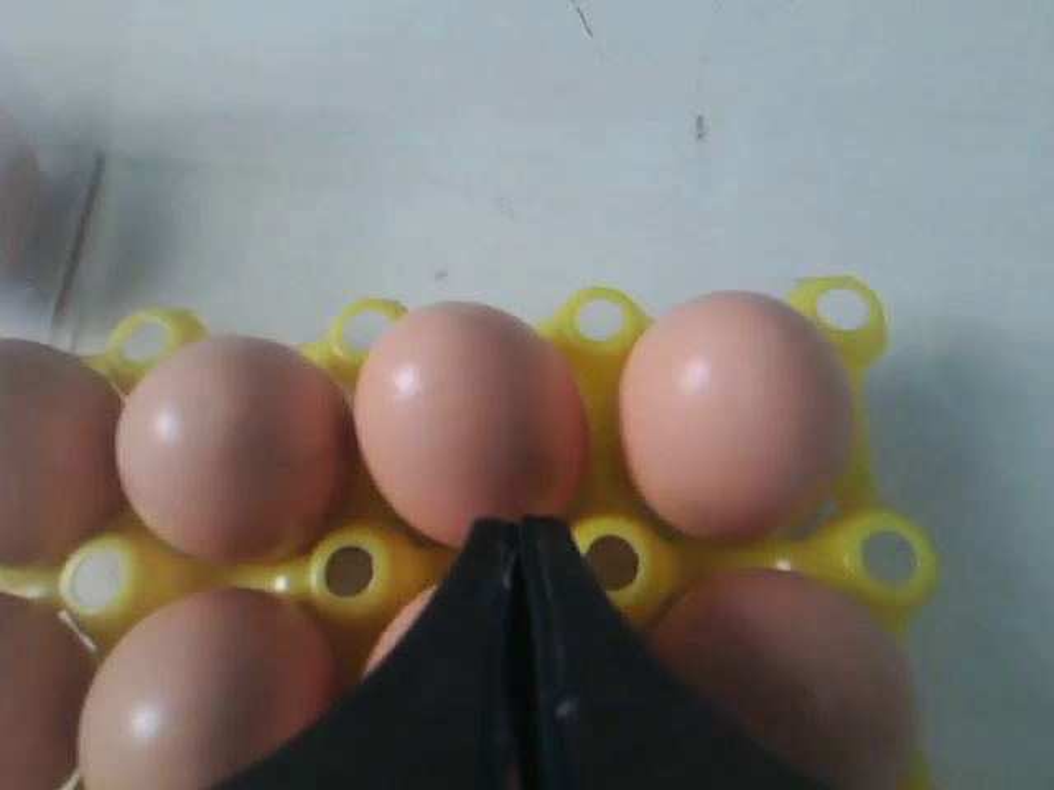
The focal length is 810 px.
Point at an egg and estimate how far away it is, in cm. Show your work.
Pixel: (470, 410)
Endpoints: (361, 452), (575, 382)
Apparent size = sqrt((575 - 361)^2 + (452 - 382)^2) = 225 px
Actual size ≈ 3.9 cm
Distance from the camera = focal length * actual size / apparent size = 810 * 3.9 / 225 = 14.0 cm
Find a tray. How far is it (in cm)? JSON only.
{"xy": [272, 573], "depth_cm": 15.0}
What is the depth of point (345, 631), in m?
0.14
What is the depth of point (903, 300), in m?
0.21
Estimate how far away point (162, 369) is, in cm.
14.5
